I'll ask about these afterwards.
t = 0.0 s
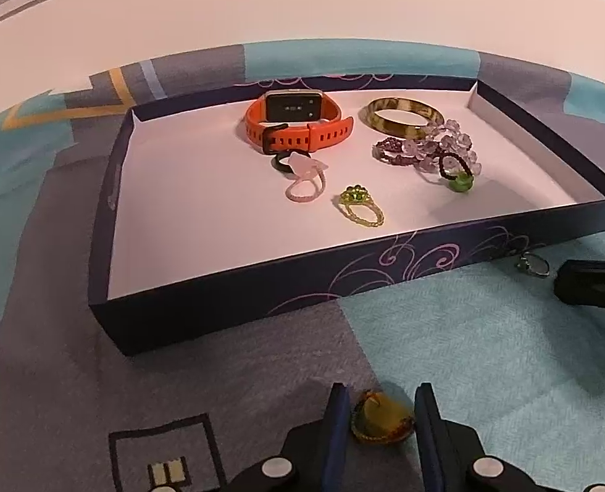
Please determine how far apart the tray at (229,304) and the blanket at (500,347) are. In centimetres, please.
~11.0 centimeters.
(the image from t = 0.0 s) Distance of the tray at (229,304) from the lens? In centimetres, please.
~13.7 centimeters.
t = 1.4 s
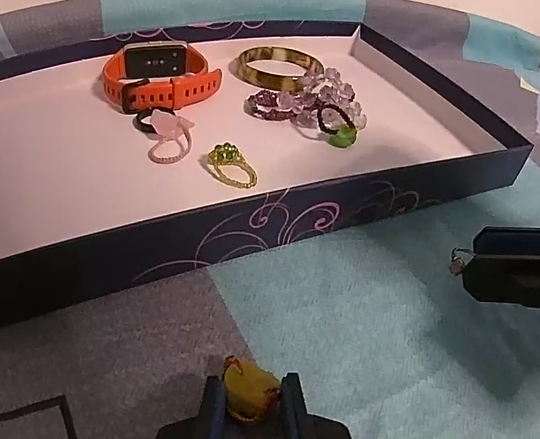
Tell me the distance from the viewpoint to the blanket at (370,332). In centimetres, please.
~14.8 centimeters.
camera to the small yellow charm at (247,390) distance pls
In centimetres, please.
~11.7 centimeters.
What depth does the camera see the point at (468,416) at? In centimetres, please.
~12.7 centimeters.
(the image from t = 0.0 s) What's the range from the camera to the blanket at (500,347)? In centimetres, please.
~13.7 centimeters.
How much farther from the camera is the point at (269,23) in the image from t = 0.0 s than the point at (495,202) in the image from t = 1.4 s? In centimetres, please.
8.7 centimeters.
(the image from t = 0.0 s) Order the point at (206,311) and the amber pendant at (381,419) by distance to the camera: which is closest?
The amber pendant at (381,419).
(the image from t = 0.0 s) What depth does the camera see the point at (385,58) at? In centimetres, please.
~33.8 centimeters.
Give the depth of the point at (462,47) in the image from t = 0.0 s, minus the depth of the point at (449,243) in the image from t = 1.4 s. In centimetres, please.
17.0 centimeters.
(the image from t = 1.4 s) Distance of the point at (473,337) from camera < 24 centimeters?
Yes.
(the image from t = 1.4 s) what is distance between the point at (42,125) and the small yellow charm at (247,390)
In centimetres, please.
~18.9 centimeters.
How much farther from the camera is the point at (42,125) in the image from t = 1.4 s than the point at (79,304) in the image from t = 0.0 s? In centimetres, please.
6.1 centimeters.
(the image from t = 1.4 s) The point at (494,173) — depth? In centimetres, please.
~21.5 centimeters.
